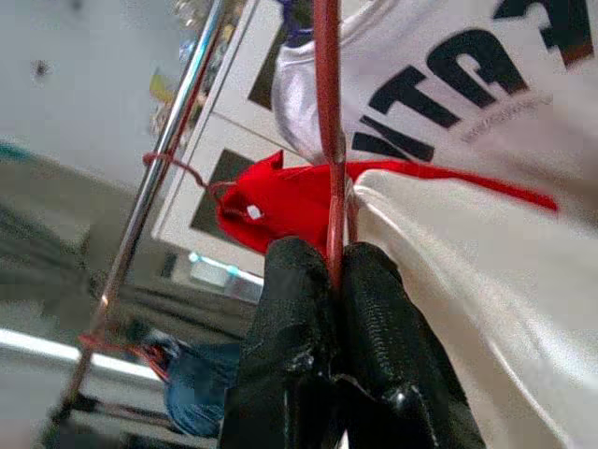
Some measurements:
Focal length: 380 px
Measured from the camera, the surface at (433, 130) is 41.8 centimetres away.
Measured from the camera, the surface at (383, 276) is 7.4 centimetres away.
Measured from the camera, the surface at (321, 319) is 6.2 centimetres away.
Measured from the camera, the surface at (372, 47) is 34.9 centimetres away.
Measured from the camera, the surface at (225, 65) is 77.8 centimetres away.
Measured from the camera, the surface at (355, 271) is 7.8 centimetres away.
